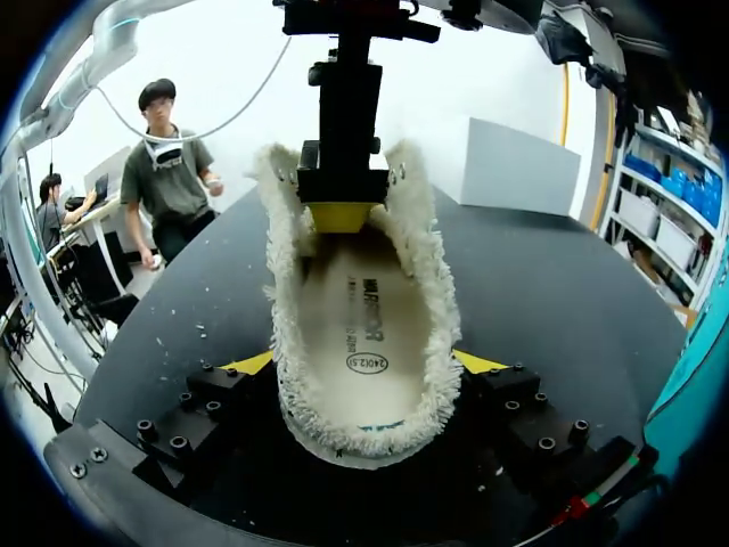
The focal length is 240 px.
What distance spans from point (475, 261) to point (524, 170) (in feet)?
0.839

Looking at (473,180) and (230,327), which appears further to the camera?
(473,180)

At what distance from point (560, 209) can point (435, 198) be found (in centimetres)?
28.5

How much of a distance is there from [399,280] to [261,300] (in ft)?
0.322

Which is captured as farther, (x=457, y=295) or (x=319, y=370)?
(x=457, y=295)

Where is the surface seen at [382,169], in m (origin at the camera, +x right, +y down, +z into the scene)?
(0.008, -0.048, 0.108)

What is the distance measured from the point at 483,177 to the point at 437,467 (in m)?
0.376

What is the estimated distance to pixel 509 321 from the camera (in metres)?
0.143

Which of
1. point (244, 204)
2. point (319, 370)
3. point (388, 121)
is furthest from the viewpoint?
point (388, 121)

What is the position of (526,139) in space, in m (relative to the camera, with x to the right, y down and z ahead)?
(0.263, -0.213, 0.285)

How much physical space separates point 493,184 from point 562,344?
0.966 feet

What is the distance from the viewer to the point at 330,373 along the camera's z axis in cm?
9.3

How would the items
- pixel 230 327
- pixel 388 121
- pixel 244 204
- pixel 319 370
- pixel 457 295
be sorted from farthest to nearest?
pixel 388 121 > pixel 244 204 > pixel 457 295 > pixel 230 327 > pixel 319 370

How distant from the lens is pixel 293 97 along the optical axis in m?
1.189

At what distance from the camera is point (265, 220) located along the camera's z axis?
0.290 metres

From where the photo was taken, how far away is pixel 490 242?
24.4cm

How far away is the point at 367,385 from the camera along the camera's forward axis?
8.8cm

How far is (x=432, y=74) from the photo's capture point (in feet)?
3.671

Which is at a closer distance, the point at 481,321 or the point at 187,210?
the point at 481,321

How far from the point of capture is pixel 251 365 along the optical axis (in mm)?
89

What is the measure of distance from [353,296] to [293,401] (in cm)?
7.0

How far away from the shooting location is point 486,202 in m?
0.350

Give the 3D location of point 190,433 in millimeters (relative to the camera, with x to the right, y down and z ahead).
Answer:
(-49, 46, 42)
